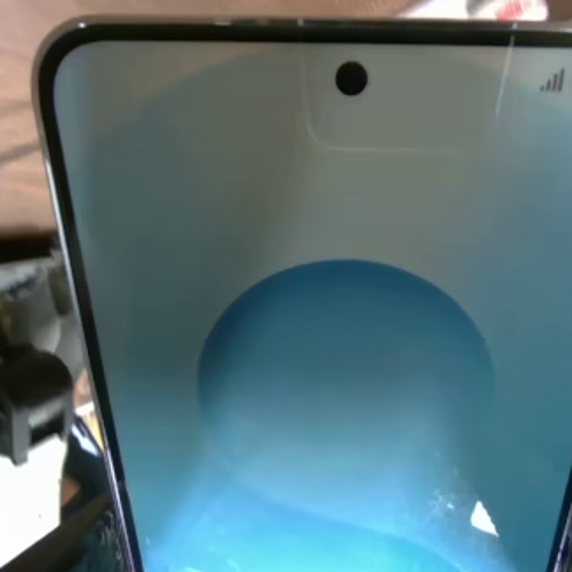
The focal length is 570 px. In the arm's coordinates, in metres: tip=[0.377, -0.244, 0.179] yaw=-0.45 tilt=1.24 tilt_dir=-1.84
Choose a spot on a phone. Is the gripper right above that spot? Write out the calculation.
Phone: pixel (354, 190)
Going straight down, the gripper lands at: (343, 520)
Error right in the image ≈ 0.025 m
Error up in the image ≈ 0.024 m
Image right, in the arm's axes = (cos(yaw), sin(yaw)) = (cos(-0.45), sin(-0.45)) = (0.900, -0.435)
Image up, in the arm's axes = (-sin(yaw), cos(yaw)) = (0.435, 0.900)
Move = error right × image right + error up × image up = 0.025 × (0.900, -0.435) + 0.024 × (0.435, 0.900) = (0.033, 0.011) m
Goal = tip + move = (0.377, -0.244) + (0.033, 0.011) = (0.410, -0.233) m
Length of the move = √(0.033² + 0.011²) = 0.035 m
Lined up (within 0.02 m)? 0.035 ≥ 0.02, so no
